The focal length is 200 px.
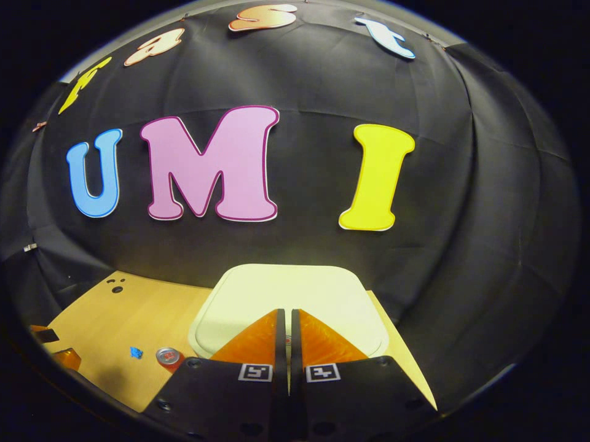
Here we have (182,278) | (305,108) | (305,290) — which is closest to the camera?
(305,290)

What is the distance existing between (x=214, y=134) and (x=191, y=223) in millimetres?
269

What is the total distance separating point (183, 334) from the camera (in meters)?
0.406

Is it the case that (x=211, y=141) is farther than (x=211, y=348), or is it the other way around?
(x=211, y=141)

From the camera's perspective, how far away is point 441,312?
494 millimetres

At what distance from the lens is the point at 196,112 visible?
35.0cm

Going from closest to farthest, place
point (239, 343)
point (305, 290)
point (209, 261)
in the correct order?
point (239, 343), point (305, 290), point (209, 261)

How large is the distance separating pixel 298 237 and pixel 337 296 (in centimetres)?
28.5

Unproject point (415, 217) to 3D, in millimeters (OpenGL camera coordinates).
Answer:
(351, 16, -498)

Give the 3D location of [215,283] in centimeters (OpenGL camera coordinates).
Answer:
(-27.6, -24.5, -61.5)

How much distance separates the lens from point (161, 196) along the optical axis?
1.409ft

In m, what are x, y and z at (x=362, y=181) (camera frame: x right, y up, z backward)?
(0.162, 0.108, -0.443)

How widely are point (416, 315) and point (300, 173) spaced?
0.757 metres

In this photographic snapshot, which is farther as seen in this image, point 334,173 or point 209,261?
point 209,261

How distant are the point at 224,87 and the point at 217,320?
1.660ft

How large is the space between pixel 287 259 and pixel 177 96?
1.925ft

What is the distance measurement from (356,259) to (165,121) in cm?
68.0

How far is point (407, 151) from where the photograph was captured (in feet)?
1.337

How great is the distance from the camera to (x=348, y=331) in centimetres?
17.1

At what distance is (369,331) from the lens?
16.7 cm

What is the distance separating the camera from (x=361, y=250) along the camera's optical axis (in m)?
0.545

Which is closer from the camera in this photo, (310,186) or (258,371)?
(258,371)

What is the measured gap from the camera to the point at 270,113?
0.370m
